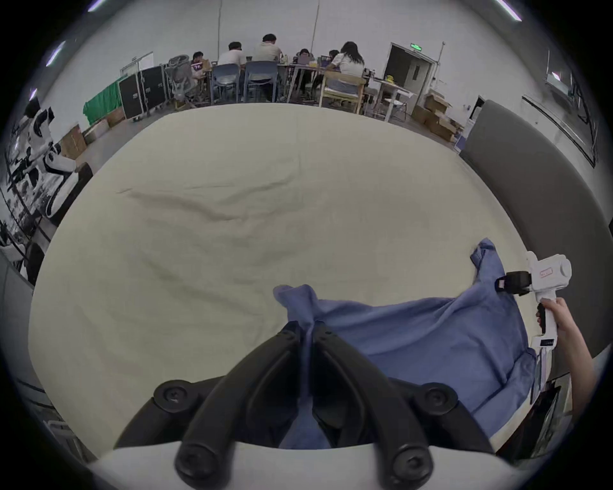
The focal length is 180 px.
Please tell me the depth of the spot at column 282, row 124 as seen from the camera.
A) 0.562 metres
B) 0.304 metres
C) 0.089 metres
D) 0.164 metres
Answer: A) 0.562 metres
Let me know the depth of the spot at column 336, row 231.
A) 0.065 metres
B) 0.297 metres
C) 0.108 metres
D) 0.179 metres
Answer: B) 0.297 metres
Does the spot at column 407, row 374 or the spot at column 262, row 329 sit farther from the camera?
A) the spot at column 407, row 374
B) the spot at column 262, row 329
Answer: B) the spot at column 262, row 329
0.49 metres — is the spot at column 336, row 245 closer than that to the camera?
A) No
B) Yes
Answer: B) Yes
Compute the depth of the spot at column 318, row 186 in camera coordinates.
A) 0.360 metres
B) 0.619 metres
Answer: A) 0.360 metres
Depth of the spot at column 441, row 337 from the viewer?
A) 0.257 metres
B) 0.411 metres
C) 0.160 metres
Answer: C) 0.160 metres
